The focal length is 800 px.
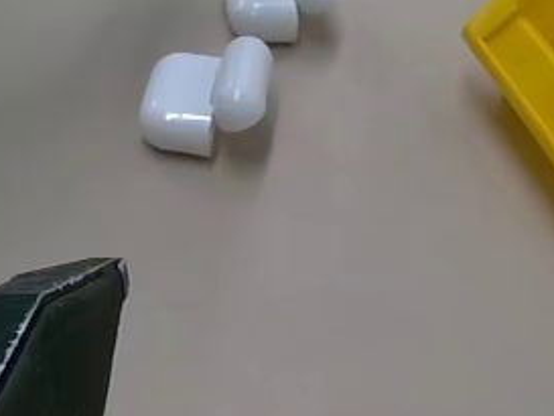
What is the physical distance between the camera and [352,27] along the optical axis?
0.39m

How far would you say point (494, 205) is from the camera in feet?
1.04

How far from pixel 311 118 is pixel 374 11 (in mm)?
89

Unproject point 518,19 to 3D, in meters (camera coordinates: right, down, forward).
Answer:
(0.102, -0.080, 0.337)

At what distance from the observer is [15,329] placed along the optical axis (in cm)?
7.1

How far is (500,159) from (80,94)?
178mm

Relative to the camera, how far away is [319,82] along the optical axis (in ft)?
1.19

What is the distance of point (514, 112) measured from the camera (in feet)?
1.17

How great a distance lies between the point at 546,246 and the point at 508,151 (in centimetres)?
5.4

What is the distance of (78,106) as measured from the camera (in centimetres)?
33.5

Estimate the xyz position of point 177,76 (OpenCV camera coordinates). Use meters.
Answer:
(-0.039, -0.053, 0.326)

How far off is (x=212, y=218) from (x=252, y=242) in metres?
0.02

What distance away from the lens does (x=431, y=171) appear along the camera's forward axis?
12.92 inches

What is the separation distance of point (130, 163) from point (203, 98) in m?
0.04

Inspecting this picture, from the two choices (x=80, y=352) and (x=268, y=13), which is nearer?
(x=80, y=352)

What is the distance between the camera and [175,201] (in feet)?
1.00

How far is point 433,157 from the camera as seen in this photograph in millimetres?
334

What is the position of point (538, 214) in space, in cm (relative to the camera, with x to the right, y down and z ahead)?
(10.4, 0.2, 31.5)

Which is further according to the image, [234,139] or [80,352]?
[234,139]

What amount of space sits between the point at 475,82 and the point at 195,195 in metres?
0.15
